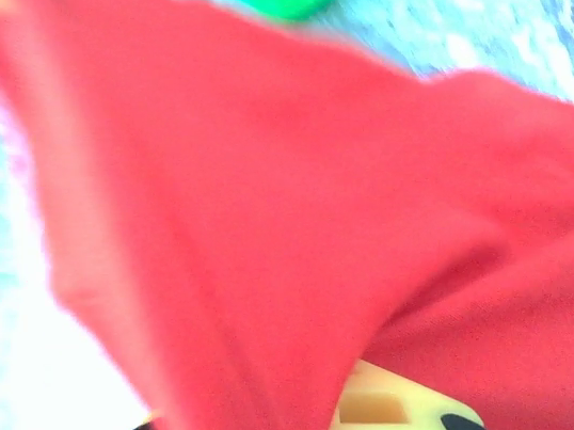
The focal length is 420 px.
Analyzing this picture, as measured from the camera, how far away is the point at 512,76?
271 mm

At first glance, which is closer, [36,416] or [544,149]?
[544,149]

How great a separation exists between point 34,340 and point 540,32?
433mm

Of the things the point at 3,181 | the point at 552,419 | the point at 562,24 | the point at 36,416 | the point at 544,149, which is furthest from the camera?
the point at 3,181

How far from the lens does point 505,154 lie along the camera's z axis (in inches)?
8.28

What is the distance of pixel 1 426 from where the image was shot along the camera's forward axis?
30.3cm

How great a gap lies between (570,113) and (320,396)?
0.759 ft

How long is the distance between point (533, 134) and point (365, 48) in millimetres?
160

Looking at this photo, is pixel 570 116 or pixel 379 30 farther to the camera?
pixel 379 30

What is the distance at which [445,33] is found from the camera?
0.306 meters

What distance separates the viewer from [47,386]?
0.994ft

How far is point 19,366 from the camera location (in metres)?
0.320

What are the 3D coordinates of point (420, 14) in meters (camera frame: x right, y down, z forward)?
(0.105, -0.158, 0.322)

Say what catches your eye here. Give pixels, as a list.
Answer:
- cloth [333,191]

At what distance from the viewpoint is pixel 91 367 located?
296mm

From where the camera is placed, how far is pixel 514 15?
0.952 feet

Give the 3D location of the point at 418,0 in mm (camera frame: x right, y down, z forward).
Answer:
(106, -173, 329)

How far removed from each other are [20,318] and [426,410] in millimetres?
367
